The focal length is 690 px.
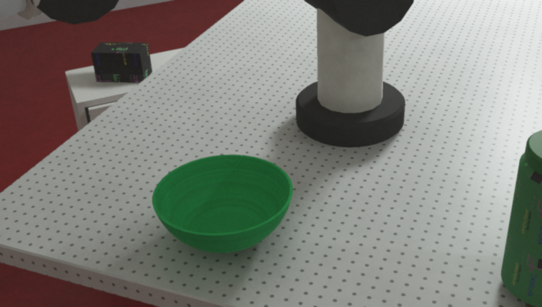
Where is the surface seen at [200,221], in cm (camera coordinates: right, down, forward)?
(-7.6, 7.4, 74.6)

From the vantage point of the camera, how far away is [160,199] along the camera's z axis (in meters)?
0.720

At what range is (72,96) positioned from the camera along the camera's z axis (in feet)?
5.547

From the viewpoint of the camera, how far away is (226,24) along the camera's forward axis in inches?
49.54

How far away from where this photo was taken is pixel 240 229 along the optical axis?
0.732 metres

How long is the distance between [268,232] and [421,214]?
17.8cm

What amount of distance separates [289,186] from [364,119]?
0.631 feet

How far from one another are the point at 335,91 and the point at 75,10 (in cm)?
32.6

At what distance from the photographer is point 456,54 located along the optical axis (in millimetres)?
1099

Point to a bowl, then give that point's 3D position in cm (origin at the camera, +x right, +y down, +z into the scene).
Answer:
[223, 201], at (-5.3, 5.4, 76.7)

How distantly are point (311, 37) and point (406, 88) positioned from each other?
0.809 feet

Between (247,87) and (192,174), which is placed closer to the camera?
(192,174)

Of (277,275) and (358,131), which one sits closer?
(277,275)

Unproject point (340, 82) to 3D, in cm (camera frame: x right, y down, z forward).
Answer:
(8.7, -8.8, 85.6)

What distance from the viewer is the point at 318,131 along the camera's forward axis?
0.872m

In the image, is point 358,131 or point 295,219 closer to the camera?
point 295,219

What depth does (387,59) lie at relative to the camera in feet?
3.593

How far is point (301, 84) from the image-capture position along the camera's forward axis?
1033 mm
